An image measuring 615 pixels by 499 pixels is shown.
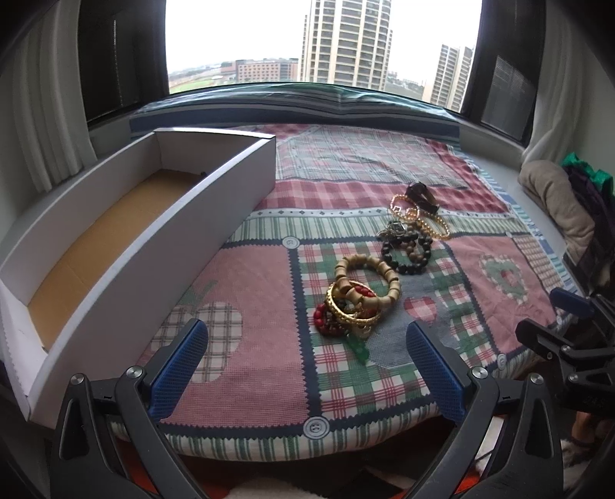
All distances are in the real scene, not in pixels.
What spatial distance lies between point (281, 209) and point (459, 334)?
317 millimetres

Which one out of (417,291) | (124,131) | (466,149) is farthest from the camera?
(466,149)

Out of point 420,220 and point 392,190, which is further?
point 392,190

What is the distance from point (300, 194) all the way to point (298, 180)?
48 millimetres

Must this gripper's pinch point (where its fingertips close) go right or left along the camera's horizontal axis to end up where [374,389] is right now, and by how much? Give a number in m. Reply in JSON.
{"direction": "right", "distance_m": 0.065}

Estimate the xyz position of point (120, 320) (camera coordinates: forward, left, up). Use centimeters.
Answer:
(16.3, 16.9, -6.1)

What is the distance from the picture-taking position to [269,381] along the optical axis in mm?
197

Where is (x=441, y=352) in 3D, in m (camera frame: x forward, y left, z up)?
(0.077, -0.054, -0.039)

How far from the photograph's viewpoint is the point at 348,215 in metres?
0.380

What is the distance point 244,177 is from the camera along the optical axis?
308mm

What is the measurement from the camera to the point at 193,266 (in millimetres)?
262

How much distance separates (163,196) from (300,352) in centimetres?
37.6

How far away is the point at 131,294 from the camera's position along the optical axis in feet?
0.565

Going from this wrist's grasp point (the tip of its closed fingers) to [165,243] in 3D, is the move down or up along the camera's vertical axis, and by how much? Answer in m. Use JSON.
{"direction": "up", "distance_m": 0.046}

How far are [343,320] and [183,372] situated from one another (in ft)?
0.590

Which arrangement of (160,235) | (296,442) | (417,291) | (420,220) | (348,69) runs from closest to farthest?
(296,442)
(160,235)
(417,291)
(420,220)
(348,69)

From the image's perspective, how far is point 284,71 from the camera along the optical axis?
2.167 feet

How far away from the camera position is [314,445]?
16.1 centimetres

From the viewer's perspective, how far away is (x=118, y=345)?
6.38 inches

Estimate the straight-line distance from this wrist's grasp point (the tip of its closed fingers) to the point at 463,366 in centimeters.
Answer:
8.7

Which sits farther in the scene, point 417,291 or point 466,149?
point 466,149

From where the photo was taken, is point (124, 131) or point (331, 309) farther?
point (124, 131)

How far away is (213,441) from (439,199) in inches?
21.68

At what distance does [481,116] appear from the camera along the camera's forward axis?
0.767 metres

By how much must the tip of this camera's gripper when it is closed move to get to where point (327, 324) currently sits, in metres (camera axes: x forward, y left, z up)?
(0.110, -0.023, -0.038)

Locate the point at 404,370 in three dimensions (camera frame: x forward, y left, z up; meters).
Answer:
(0.206, -0.100, -0.117)

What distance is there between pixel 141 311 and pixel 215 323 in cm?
8.2
